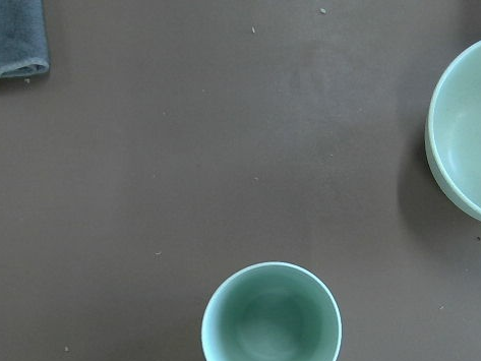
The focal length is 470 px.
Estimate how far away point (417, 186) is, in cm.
35.1
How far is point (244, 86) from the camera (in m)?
0.363
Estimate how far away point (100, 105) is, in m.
0.363
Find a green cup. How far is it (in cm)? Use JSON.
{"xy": [271, 332], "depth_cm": 33.6}
